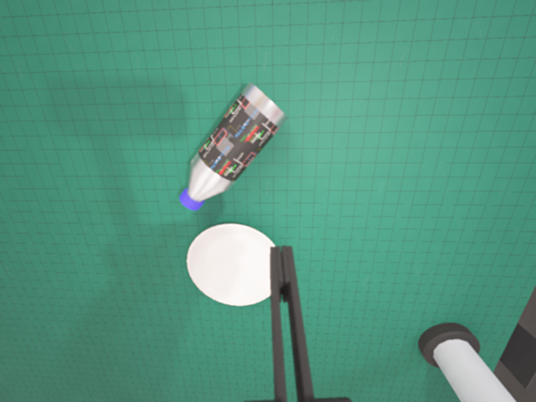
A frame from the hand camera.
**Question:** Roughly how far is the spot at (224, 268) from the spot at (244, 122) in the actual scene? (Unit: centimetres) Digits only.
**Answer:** 24

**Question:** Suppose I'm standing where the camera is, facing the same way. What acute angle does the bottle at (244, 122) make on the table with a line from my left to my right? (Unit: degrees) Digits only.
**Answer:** 49

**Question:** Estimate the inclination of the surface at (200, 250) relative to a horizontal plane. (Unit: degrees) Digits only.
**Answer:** 26

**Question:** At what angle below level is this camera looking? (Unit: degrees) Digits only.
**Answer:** 69

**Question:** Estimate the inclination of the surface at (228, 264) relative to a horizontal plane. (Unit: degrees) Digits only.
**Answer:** 0

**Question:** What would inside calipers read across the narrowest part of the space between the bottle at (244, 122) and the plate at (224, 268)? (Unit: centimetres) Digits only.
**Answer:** 4

